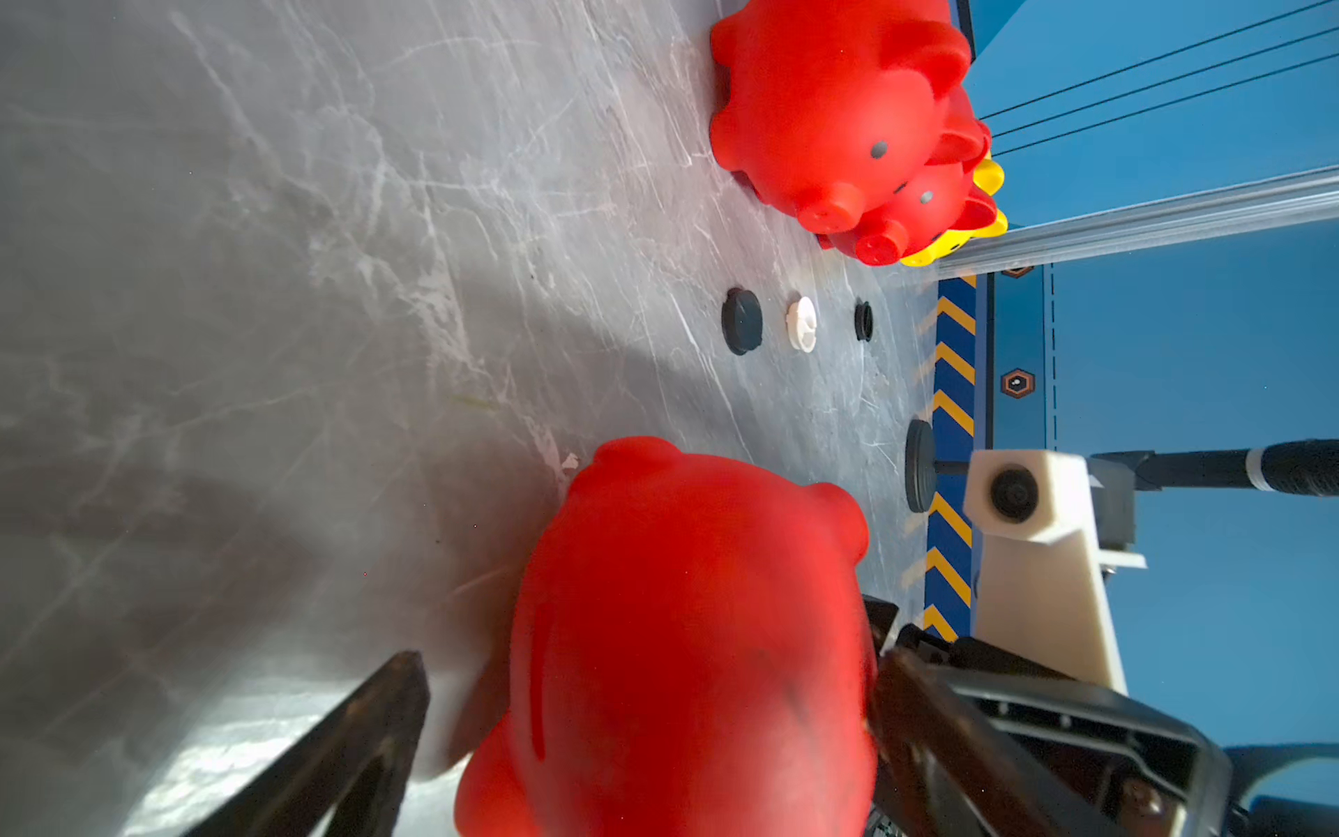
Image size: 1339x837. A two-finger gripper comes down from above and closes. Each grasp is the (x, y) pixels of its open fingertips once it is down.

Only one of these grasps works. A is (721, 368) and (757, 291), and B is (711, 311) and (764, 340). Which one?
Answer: B

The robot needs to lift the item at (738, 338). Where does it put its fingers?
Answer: [[720, 289], [757, 355]]

